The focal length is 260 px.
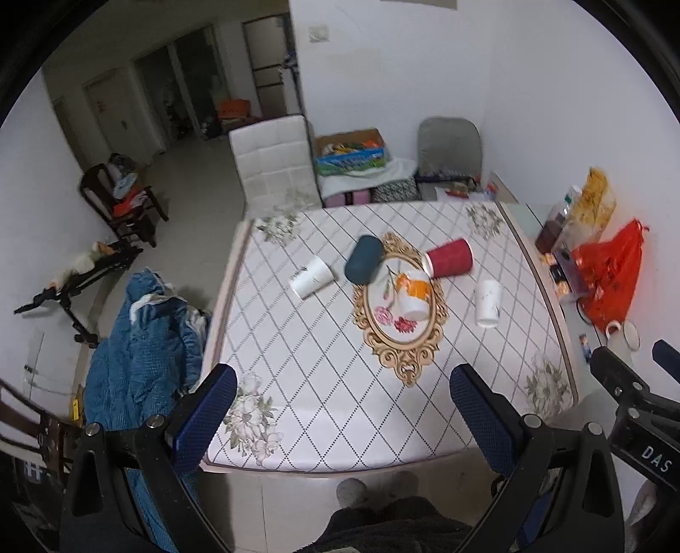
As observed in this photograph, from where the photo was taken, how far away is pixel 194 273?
1.667 meters

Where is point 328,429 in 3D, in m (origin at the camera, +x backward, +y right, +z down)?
(-0.441, -0.027, 0.262)

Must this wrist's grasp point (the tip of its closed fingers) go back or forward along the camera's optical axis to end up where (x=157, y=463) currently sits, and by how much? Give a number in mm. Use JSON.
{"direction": "back", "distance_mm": 84}

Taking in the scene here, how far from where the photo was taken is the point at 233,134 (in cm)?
105.5

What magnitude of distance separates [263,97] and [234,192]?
2.048m

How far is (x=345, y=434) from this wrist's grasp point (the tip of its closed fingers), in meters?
0.383

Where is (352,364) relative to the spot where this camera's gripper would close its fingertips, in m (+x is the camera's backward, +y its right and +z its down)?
(-0.383, 0.021, 0.116)

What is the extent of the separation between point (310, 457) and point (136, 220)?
233.8cm

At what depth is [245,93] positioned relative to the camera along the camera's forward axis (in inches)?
112.02

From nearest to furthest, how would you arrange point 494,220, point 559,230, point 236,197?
point 559,230 < point 494,220 < point 236,197

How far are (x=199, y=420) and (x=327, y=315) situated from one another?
50.6cm

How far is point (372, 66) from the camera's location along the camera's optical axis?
36.74 inches

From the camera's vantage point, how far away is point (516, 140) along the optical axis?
0.885 m

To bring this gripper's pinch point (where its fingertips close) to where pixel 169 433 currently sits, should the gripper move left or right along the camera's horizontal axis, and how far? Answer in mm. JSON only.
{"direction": "left", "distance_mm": 56}

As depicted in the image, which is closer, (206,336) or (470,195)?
(206,336)

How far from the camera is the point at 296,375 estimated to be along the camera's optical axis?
1.661 feet

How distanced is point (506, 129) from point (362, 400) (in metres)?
1.370

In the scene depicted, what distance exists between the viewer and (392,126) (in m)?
1.218

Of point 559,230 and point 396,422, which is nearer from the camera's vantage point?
point 396,422

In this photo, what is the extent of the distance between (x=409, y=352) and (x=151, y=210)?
117.92 inches

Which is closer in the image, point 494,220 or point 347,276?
point 347,276

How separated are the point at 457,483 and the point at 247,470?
986 mm

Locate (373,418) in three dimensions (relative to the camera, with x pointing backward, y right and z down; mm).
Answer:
(-447, 59, 242)

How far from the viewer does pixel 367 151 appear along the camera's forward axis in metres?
1.124

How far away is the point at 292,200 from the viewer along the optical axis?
131.6cm

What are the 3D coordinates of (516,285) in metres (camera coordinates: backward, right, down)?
(-0.583, 0.464, -0.012)

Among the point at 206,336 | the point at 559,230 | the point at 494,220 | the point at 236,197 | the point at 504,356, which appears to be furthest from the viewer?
the point at 236,197
